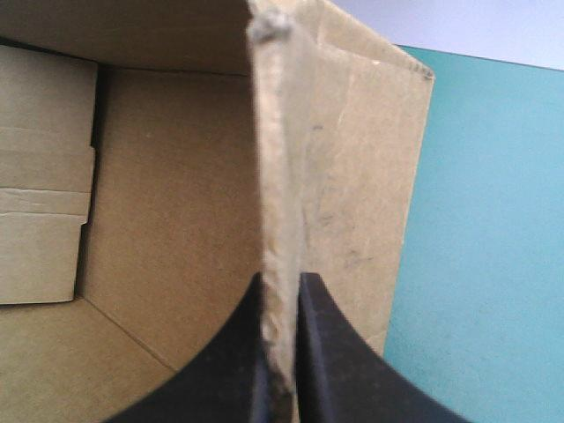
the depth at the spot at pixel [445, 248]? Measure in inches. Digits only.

16.0

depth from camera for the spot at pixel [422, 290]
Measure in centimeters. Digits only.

39.2

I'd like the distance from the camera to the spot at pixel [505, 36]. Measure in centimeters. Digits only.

50.7

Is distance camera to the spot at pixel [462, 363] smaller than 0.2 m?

no

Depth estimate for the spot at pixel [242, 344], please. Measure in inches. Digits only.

3.3

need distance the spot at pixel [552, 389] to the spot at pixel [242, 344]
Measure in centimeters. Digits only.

35.3

